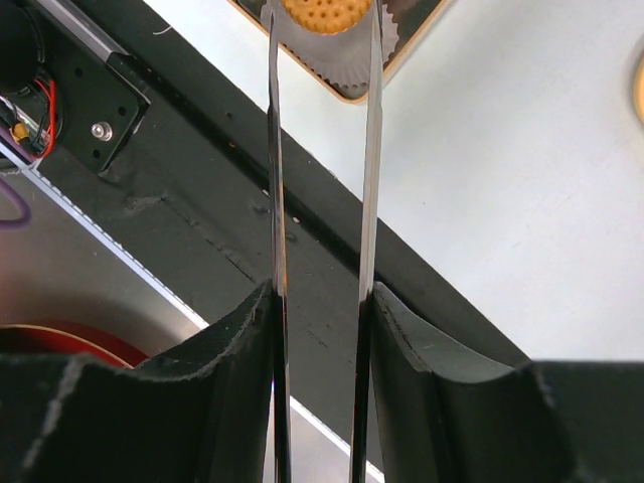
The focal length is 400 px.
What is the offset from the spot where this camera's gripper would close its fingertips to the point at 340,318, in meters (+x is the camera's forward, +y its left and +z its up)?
(0.153, -0.012, -0.040)

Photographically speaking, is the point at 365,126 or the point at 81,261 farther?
the point at 81,261

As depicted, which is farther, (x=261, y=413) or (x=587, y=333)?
(x=587, y=333)

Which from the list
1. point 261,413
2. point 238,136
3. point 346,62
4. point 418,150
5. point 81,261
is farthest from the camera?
point 81,261

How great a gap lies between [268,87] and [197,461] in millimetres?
248

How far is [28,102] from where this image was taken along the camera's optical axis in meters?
0.290

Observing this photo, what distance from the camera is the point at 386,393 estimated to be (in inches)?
3.90

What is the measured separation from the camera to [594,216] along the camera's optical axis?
25.1cm

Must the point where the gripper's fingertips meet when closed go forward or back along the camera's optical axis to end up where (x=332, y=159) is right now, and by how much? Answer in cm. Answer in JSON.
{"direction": "forward", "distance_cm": 12.2}

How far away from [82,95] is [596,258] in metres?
0.375

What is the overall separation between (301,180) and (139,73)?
0.452ft

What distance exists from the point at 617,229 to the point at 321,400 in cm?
24.9

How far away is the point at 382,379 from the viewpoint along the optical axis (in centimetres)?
10.7

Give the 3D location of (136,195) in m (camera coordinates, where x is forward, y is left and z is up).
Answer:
(0.301, 0.146, 0.037)

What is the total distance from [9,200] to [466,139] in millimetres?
366

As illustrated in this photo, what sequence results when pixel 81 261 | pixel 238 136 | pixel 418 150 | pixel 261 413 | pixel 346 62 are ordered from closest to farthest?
1. pixel 261 413
2. pixel 346 62
3. pixel 418 150
4. pixel 238 136
5. pixel 81 261

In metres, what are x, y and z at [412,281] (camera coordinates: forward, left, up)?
(0.287, -0.062, -0.027)

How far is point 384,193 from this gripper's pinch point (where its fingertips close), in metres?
0.139

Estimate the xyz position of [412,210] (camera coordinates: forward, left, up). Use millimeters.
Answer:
(272, -59, 23)

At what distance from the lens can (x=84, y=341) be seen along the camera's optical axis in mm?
325

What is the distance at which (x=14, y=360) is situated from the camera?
35 millimetres

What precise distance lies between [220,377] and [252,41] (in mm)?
251

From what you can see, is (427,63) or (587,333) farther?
(587,333)

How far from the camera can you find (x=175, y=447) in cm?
5.4

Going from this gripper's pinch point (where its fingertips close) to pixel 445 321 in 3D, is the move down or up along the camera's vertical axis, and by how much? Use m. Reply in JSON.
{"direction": "down", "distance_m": 0.040}

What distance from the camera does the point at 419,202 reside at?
0.269m

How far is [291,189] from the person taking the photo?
0.287m
